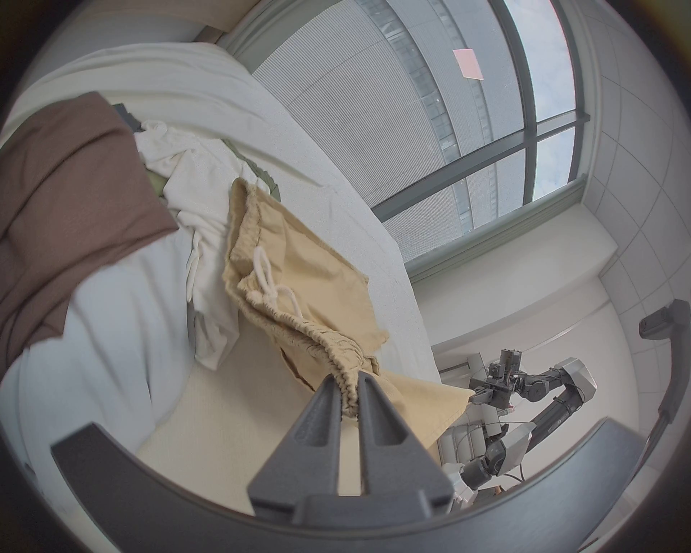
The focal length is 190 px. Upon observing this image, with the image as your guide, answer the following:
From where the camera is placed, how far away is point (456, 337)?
1780mm

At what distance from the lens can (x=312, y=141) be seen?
81.3 cm

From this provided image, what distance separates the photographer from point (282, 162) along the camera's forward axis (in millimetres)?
450

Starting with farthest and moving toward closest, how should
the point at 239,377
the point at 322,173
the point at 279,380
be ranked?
the point at 322,173 > the point at 279,380 > the point at 239,377

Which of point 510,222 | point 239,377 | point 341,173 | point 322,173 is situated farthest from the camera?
point 510,222

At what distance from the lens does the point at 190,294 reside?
15.2 centimetres

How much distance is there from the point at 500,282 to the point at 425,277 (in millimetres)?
858

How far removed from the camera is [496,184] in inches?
51.14

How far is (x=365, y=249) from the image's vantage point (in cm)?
77.5

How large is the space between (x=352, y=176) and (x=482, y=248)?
1.596 metres

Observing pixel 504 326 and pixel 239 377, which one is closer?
pixel 239 377

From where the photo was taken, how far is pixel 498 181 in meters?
1.273

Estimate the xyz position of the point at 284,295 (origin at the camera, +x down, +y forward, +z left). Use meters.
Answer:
(0.024, 0.237, 0.078)

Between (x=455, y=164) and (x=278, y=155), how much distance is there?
4.716 feet

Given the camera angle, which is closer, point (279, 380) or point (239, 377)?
point (239, 377)

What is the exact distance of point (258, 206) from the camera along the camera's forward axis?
23.2cm

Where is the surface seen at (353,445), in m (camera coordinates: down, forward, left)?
(0.303, 0.263, -0.016)

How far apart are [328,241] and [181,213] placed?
0.377 m

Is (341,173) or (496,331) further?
(496,331)

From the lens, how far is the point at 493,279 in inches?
68.00

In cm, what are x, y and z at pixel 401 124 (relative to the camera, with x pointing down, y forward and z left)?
(-102.0, 100.3, -37.7)

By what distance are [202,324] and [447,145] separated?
67.16 inches

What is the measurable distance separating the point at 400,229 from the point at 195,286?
1702 millimetres
